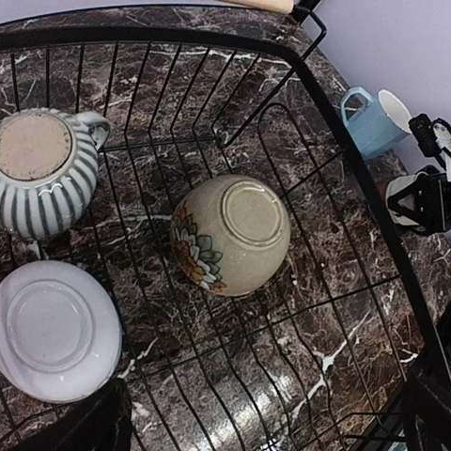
Taking x as the pixel column, increasing rightward, which object would argmin over x return: the grey-striped mug near (x=35, y=163) or the cup near (x=377, y=126)?
the grey-striped mug
If they were matching objects, which would take up fewer pixels in this wrist-camera shot, the grey-striped mug near (x=35, y=163) or the cup near (x=377, y=126)?
the cup
If this photo were printed as a transparency, would the grey-striped mug near (x=35, y=163) appear on the left or right when viewed face-up?
left
